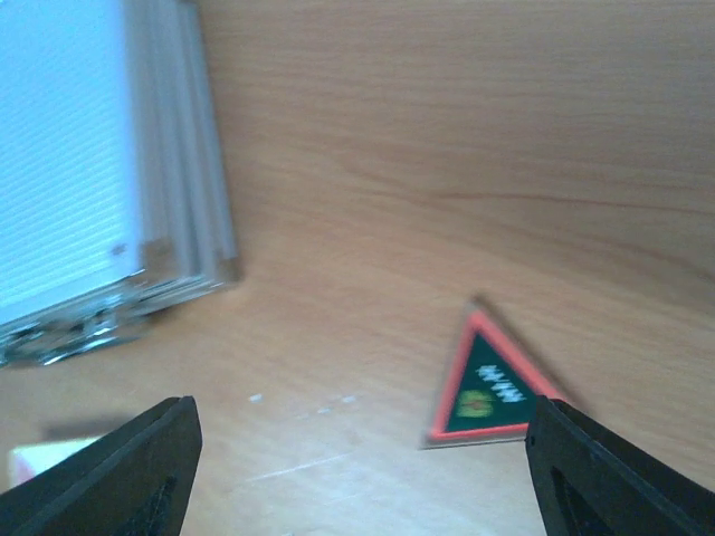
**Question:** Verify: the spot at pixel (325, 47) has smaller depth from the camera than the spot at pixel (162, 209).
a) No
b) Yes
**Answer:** a

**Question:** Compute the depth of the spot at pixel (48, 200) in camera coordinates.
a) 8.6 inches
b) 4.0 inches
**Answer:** a

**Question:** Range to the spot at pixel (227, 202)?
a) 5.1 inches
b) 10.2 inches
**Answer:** b

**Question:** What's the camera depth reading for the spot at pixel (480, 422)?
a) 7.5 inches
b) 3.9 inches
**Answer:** a

